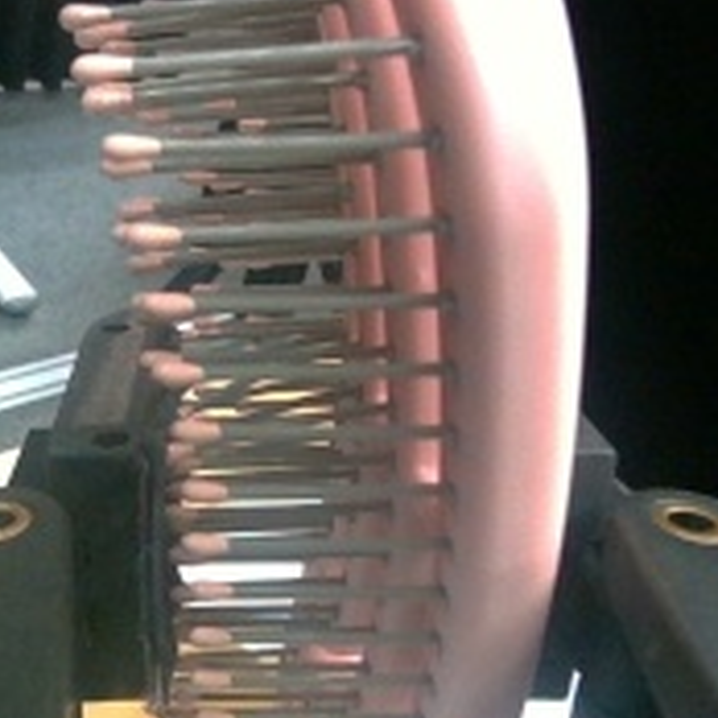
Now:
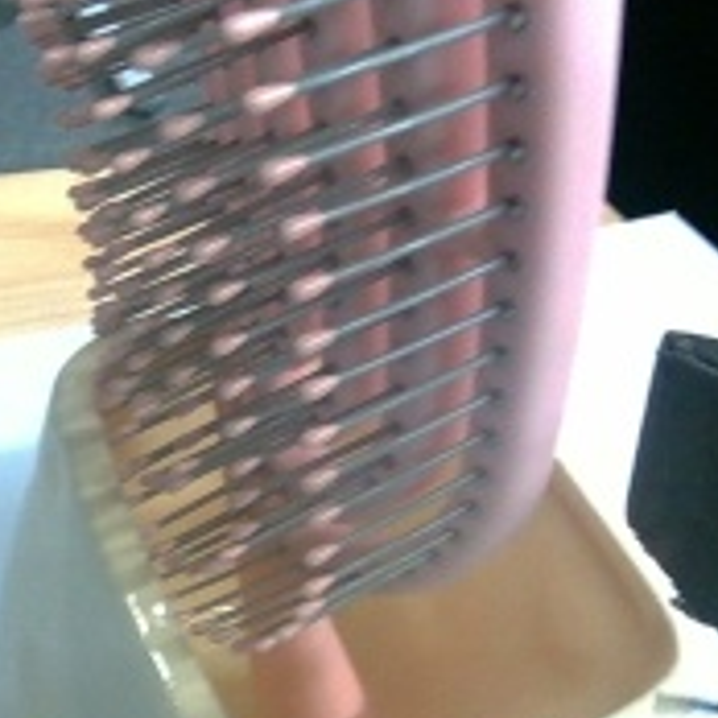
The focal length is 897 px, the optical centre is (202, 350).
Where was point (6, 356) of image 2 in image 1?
out of view
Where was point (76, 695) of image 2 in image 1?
out of view
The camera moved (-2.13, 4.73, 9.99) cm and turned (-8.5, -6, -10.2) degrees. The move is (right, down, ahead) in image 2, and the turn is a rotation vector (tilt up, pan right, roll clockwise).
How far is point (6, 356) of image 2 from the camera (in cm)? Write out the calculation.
Match in image 1: out of view, so can't triangulate
Depth ≈ 26.9 cm
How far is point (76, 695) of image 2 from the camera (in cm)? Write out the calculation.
Match in image 1: out of view, so can't triangulate
Depth ≈ 13.1 cm
